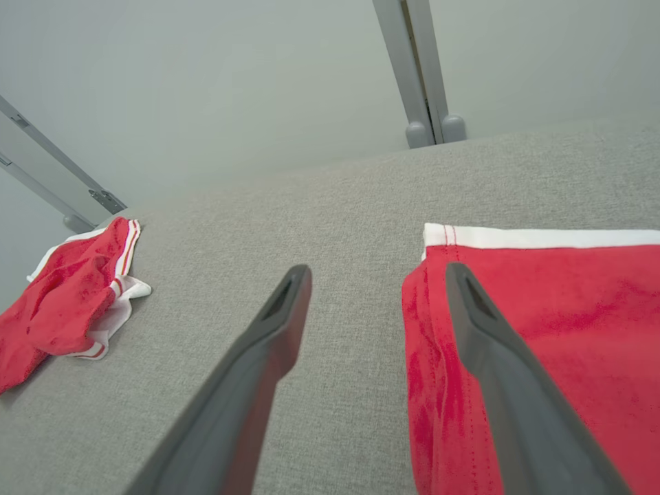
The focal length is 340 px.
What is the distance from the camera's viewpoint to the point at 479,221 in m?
0.247

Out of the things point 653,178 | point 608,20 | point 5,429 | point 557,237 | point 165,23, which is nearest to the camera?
point 557,237

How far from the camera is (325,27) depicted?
1.774ft

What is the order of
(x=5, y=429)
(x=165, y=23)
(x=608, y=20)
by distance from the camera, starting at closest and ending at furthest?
(x=5, y=429)
(x=608, y=20)
(x=165, y=23)

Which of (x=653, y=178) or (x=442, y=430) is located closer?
(x=442, y=430)

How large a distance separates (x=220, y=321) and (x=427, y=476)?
0.680 feet

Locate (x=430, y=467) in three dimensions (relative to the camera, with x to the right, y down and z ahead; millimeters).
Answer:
(41, 90, 134)

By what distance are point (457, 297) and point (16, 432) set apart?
0.431 meters

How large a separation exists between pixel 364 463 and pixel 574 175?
0.816 ft

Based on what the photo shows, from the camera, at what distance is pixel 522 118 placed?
0.554 metres

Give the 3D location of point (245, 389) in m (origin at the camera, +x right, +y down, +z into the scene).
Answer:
(-0.016, 0.028, 0.068)

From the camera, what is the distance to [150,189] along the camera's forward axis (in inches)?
40.34

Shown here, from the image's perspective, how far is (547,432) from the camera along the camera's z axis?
0.058 meters

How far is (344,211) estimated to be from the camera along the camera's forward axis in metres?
0.323

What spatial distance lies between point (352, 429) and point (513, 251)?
0.436 feet

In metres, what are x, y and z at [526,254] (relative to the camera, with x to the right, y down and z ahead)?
(0.100, 0.003, 0.164)

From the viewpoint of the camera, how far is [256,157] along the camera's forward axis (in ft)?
2.650

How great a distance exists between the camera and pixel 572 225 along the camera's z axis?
213 mm

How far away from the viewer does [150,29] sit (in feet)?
2.075

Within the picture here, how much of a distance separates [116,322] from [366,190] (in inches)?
10.87

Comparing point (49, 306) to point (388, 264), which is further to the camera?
point (49, 306)

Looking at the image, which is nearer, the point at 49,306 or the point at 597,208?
the point at 597,208

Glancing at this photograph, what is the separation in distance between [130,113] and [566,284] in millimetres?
935
